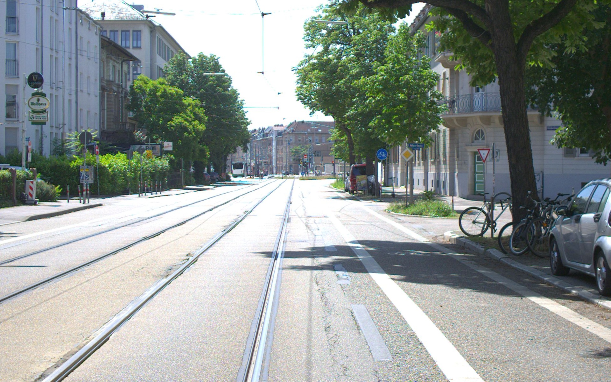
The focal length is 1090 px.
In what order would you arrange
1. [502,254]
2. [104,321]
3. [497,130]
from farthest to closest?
[497,130], [502,254], [104,321]

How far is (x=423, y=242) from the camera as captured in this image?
22527mm

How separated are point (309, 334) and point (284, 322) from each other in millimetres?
932

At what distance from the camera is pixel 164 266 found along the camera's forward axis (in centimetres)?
1614

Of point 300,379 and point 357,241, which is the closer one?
point 300,379

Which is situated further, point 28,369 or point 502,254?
point 502,254

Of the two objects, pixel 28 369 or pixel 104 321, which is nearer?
pixel 28 369

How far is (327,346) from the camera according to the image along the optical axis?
908 centimetres

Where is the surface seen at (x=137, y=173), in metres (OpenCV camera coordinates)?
(-10.87, -0.89, 71.32)

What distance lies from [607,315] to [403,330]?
2803 mm

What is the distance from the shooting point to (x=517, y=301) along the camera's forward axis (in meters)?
12.6

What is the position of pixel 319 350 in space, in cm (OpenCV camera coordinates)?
(13, 133, 897)

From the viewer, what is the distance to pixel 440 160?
7013 centimetres

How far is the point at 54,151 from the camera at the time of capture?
66451 mm

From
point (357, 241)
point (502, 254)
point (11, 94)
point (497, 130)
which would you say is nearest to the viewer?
point (502, 254)

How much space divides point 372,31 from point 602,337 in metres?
52.2

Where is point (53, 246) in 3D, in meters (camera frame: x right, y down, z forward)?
(-4.57, 1.09, 20.00)

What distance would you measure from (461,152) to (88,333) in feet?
173

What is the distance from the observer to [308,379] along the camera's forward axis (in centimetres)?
776

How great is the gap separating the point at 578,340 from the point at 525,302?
2912mm

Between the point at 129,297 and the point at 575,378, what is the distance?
19.7 feet

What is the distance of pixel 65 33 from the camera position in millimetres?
77712

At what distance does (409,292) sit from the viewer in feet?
43.0
